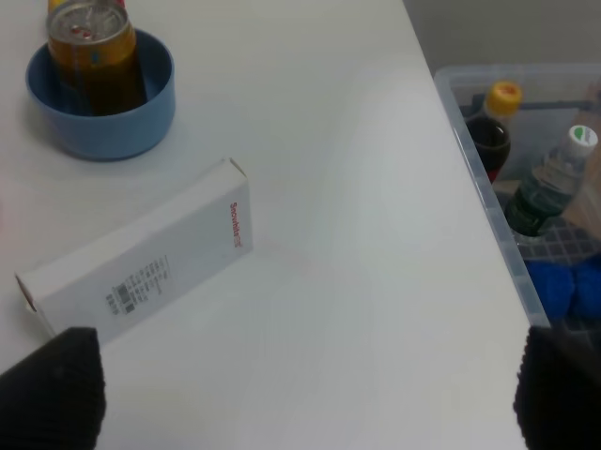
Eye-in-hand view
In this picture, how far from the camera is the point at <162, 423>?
36 centimetres
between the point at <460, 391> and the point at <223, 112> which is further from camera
the point at <223, 112>
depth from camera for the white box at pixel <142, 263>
36 centimetres
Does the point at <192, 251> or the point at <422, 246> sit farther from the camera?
the point at <422, 246>
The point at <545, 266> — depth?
69 centimetres
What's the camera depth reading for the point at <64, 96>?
46 centimetres
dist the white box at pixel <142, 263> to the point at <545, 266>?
51 centimetres
